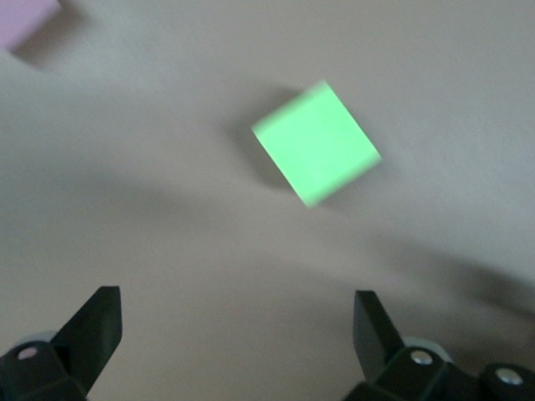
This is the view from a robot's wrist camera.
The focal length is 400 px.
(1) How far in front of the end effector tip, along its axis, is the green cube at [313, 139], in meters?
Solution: ~0.104 m
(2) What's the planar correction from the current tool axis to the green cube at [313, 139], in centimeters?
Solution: 4.3 cm right / 6.7 cm up
